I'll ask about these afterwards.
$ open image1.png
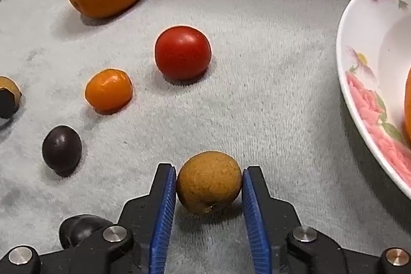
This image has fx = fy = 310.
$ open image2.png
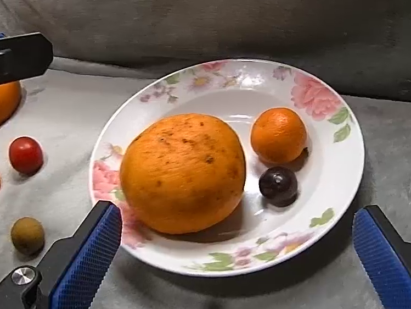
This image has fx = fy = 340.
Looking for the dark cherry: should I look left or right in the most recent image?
Right
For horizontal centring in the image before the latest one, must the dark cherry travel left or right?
Right
